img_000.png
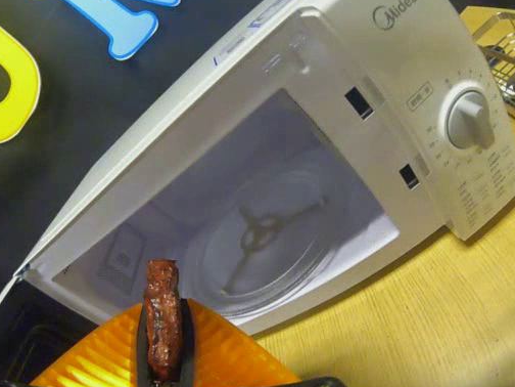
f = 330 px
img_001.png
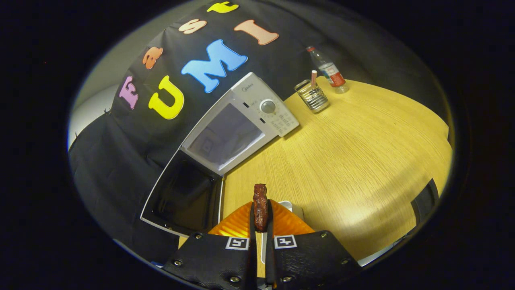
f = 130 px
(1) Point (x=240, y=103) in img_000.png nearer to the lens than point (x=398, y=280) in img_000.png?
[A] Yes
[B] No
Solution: [A]
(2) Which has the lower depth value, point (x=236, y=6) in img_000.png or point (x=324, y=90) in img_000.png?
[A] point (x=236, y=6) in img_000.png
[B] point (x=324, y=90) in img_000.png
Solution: [B]
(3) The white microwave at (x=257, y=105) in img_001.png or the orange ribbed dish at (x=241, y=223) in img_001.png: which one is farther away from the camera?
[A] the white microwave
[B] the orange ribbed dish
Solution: [A]
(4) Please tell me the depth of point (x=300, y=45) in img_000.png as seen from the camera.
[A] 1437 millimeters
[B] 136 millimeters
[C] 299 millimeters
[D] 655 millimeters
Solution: [B]
